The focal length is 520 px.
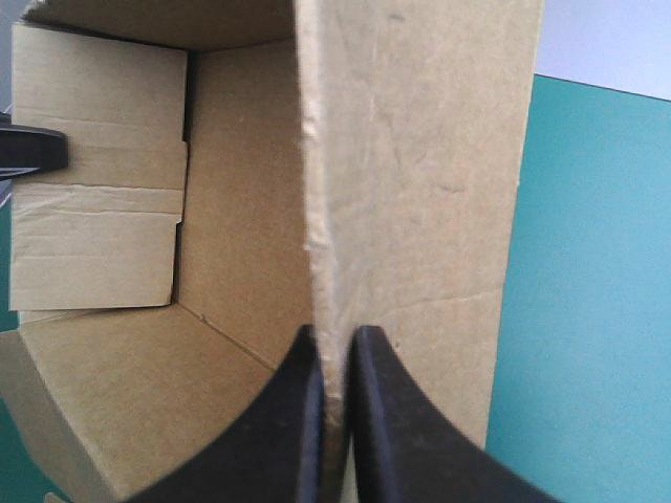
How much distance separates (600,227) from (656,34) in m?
0.228

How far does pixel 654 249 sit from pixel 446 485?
446mm

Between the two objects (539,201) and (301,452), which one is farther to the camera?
(539,201)

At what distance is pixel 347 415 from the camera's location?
0.103m

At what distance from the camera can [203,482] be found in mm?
62

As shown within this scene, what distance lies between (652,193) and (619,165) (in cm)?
3.9

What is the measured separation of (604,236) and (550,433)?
0.173 metres

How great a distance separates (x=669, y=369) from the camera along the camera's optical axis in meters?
0.388

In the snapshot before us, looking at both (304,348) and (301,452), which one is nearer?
(301,452)

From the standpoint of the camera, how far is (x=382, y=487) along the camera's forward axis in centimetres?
6.4

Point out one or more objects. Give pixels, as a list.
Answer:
- wall (420, 178)

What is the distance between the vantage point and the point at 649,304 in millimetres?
413

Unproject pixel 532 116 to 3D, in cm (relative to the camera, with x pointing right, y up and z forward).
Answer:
(20.2, 11.3, 53.2)

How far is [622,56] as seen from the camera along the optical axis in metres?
0.530

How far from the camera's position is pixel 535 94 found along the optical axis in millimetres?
543

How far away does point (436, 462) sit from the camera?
6.9 centimetres

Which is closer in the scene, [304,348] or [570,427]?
[304,348]

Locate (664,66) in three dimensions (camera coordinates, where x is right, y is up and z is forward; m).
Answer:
(0.321, 0.157, 0.509)
